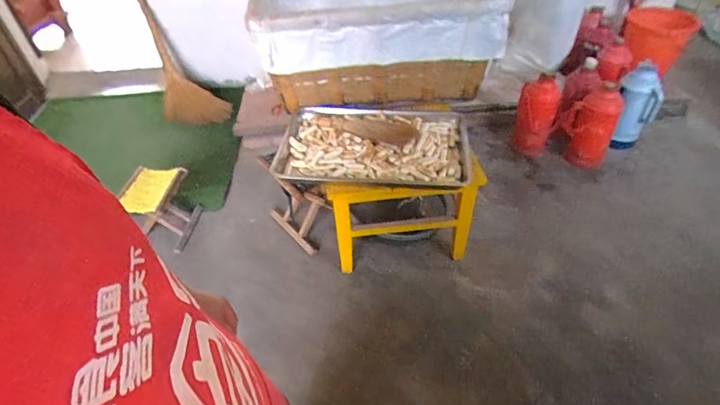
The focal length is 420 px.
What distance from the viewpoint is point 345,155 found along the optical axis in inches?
53.48

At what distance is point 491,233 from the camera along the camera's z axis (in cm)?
202.3

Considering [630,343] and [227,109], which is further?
[227,109]

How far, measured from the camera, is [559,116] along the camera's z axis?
2002 mm

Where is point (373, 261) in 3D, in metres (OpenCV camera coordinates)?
(0.051, 0.224, 1.592)

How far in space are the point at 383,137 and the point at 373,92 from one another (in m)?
0.28

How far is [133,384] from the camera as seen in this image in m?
0.21

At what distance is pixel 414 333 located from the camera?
1.43 meters

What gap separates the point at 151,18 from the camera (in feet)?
7.62

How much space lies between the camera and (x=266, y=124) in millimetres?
2090

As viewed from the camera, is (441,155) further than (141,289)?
Yes

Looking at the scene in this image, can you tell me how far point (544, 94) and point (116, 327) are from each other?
2177 mm

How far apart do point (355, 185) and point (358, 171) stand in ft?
0.15

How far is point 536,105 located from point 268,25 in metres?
1.41

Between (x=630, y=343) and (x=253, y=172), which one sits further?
(x=253, y=172)

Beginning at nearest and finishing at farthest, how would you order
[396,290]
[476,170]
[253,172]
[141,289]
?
1. [141,289]
2. [476,170]
3. [396,290]
4. [253,172]

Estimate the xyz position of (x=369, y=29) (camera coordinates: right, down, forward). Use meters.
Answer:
(0.029, -0.519, 1.269)

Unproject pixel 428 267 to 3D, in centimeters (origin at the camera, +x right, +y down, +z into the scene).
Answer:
(25.8, 24.4, 159.2)

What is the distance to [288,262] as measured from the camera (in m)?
1.66

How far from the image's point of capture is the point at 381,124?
57.35 inches

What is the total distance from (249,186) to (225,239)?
0.25 meters

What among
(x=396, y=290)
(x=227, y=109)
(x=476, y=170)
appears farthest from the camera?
(x=227, y=109)

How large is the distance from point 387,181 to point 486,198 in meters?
0.84
